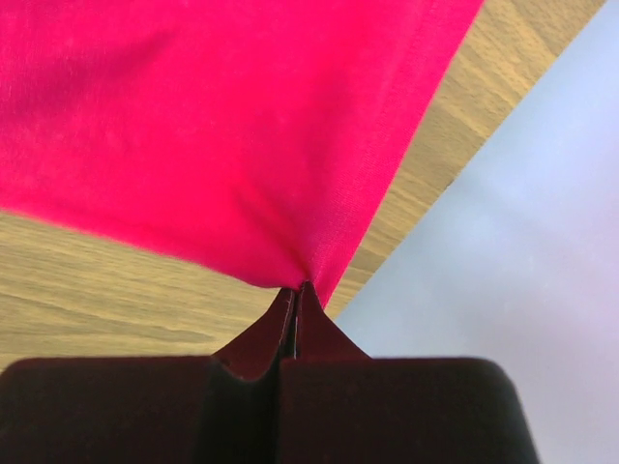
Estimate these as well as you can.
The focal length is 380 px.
* **the surface at [362, 19] camera range:** 12.3cm
* **depth at the surface at [65, 175]:** 12.9cm
* **shallower of the surface at [236, 246] and the surface at [220, 169]:** The surface at [220, 169]
* **depth of the surface at [327, 112]:** 14.1cm
